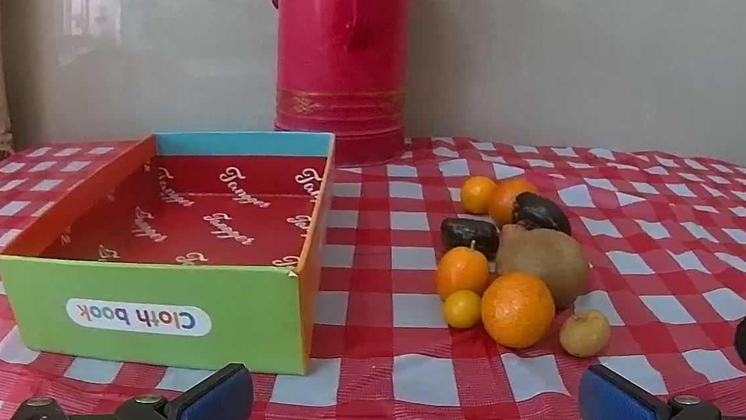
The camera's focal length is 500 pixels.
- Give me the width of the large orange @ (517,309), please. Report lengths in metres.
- Around 0.039 m.
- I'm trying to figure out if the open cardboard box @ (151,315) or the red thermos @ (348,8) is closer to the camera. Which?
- The open cardboard box.
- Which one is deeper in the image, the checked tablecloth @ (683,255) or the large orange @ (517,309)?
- The checked tablecloth.
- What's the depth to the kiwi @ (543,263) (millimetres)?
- Around 274 mm.
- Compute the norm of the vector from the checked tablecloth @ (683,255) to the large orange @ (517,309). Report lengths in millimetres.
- Around 213 mm.
